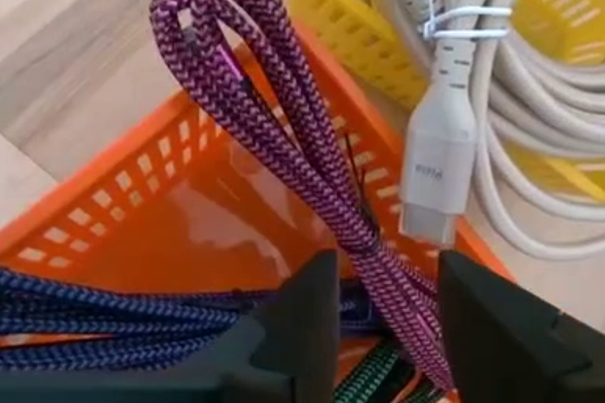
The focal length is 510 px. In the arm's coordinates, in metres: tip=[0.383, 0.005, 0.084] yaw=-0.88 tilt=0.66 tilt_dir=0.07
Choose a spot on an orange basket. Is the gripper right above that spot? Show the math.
Orange basket: at (173, 220)
Where the gripper would land: (274, 277)
Offset right in the picture ~ -0.037 m
Offset up in the picture ~ 0.019 m
Picture right, in the arm's axes = (cos(yaw), sin(yaw)) = (cos(-0.88), sin(-0.88)) = (0.637, -0.771)
Picture up, in the arm's axes = (-sin(yaw), cos(yaw)) = (0.771, 0.637)
Move = offset right * picture right + offset up * picture up = -0.037 * (0.637, -0.771) + 0.019 * (0.771, 0.637) = (-0.009, 0.041) m
Target = tip + move = (0.383, 0.005) + (-0.009, 0.041) = (0.374, 0.046) m
Distance to move = sqrt((-0.009)**2 + 0.041**2) = 0.042 m
Lined up (within 0.02 m)? 0.042 >= 0.02, so no
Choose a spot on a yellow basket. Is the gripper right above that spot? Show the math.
Yellow basket: at (572, 10)
Where the gripper would land: (274, 277)
Offset right in the picture ~ 0.135 m
Offset up in the picture ~ 0.124 m
Picture right, in the arm's axes = (cos(yaw), sin(yaw)) = (cos(-0.88), sin(-0.88)) = (0.637, -0.771)
Picture up, in the arm's axes = (-sin(yaw), cos(yaw)) = (0.771, 0.637)
Move = offset right * picture right + offset up * picture up = 0.135 * (0.637, -0.771) + 0.124 * (0.771, 0.637) = (0.182, -0.025) m
Target = tip + move = (0.383, 0.005) + (0.182, -0.025) = (0.565, -0.020) m
Distance to move = sqrt(0.182**2 + (-0.025)**2) = 0.184 m
Lined up (within 0.02 m)? 0.184 >= 0.02, so no
